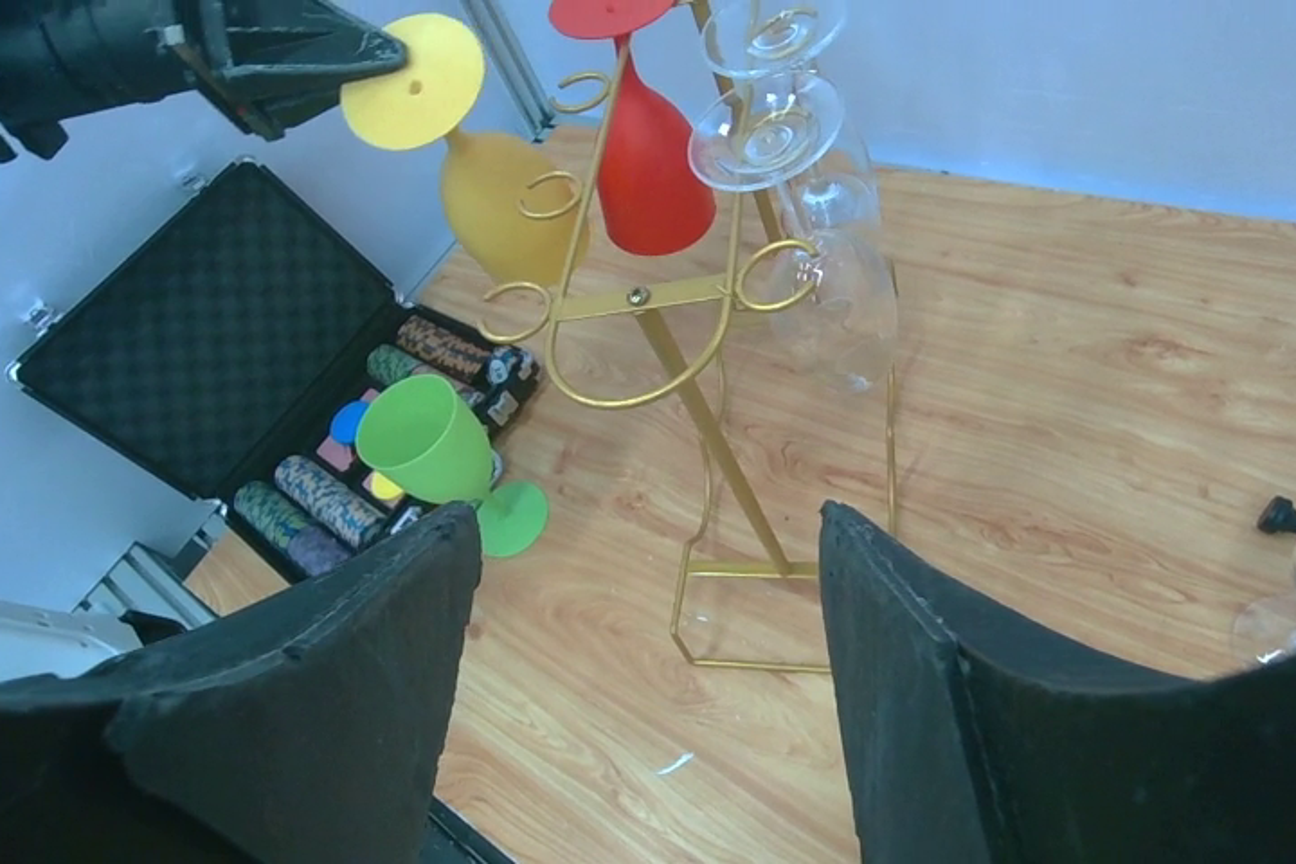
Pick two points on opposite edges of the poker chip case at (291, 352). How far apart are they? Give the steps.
Physical span ≈ 30.0 cm
Endpoints: (189, 496), (361, 256)
Span in the image = √((361 - 189)² + (496 - 256)²) = 295 px
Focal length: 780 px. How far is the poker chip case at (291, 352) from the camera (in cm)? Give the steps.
Depth = focal length × physical span / span in the image = 780 × 30.0 / 295 = 79.3 cm
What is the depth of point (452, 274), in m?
0.916
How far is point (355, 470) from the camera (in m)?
0.761
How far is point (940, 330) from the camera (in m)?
0.659
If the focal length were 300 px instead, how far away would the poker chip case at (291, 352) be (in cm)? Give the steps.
Depth = focal length × physical span / span in the image = 300 × 30.0 / 295 = 30.5 cm
